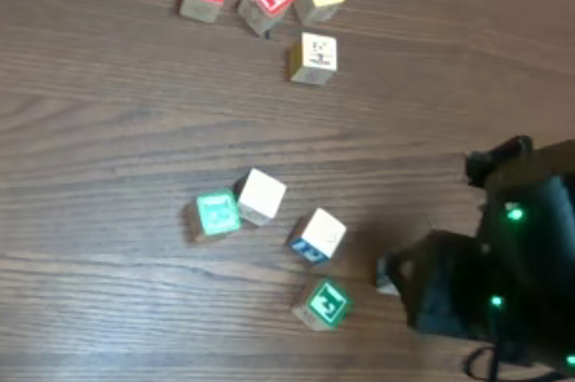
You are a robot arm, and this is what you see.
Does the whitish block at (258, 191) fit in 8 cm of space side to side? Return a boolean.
true
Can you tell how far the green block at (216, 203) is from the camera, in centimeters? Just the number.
46.3
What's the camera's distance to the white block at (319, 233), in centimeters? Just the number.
48.5
